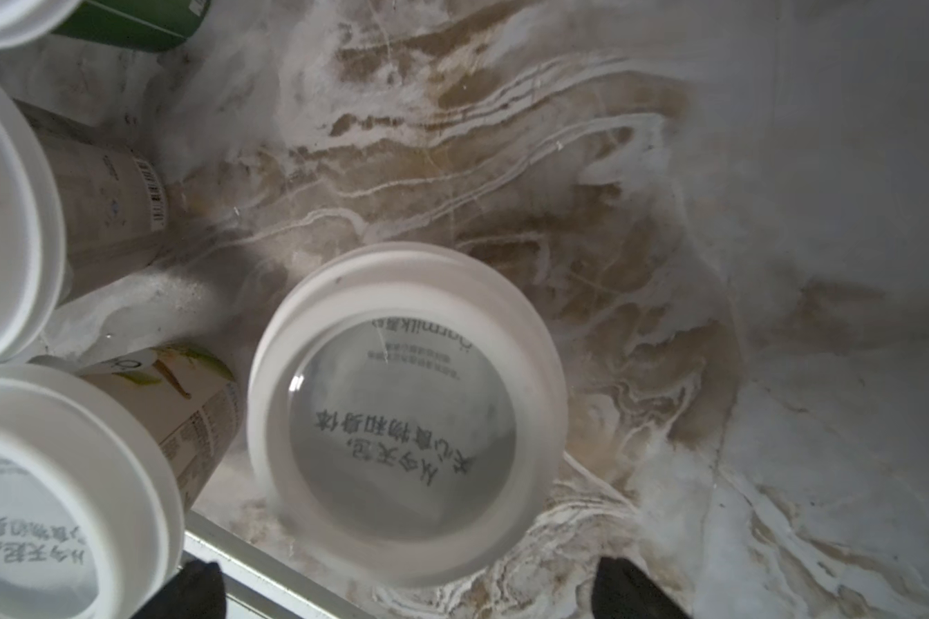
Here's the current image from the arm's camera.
Q1. Can you estimate how wide the small white plastic yogurt cup @ (409, 419) actually is?
A1. 66 millimeters

Q2. Along the viewing direction, how far away is the small white plastic yogurt cup @ (409, 419)?
A2. 104 millimeters

